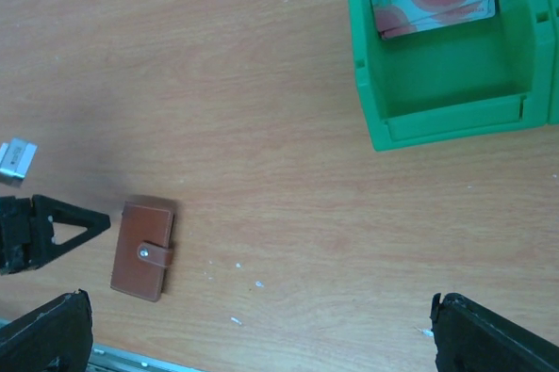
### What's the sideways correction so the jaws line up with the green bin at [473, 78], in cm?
Right by 17.9 cm.

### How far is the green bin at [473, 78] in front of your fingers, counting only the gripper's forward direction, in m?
About 0.248 m.

